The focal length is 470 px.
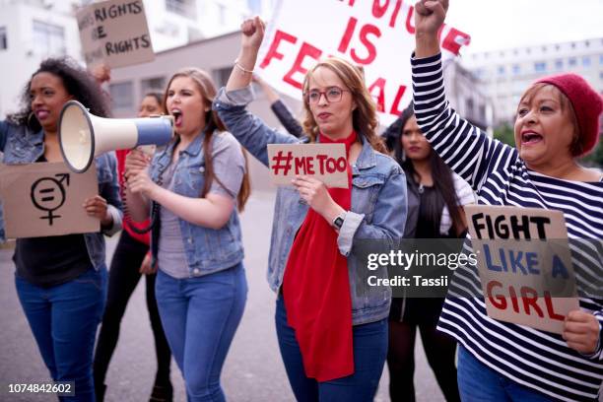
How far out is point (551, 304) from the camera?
1286mm

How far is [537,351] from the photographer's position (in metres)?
1.41

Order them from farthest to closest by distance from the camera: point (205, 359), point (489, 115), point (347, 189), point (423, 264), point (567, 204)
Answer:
1. point (489, 115)
2. point (423, 264)
3. point (205, 359)
4. point (347, 189)
5. point (567, 204)

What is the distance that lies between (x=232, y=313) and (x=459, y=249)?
134cm

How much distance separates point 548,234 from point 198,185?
1524mm

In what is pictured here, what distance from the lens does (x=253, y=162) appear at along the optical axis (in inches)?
761

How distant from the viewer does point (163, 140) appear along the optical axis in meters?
2.02

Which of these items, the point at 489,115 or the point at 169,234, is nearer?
the point at 169,234

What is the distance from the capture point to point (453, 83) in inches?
963

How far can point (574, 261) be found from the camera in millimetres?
1332

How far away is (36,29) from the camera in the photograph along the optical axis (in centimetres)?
1477

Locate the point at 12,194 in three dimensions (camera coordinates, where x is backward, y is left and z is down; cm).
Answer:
(-217, 134, -3)

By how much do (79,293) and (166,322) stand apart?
44 centimetres

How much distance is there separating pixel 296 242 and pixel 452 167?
0.66m

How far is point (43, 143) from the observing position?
2.37 metres

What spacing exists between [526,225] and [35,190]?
206 cm

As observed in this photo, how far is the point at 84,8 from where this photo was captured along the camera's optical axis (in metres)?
3.21

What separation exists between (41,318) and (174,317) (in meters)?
0.66

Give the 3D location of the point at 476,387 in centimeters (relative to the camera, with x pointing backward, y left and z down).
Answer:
(-154, -57, 61)

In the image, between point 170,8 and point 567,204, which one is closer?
point 567,204

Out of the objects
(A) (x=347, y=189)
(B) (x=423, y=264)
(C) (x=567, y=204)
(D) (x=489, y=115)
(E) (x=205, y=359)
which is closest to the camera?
(C) (x=567, y=204)

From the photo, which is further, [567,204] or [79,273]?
[79,273]

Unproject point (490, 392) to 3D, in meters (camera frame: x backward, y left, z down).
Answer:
(-1.50, -0.60, 0.61)
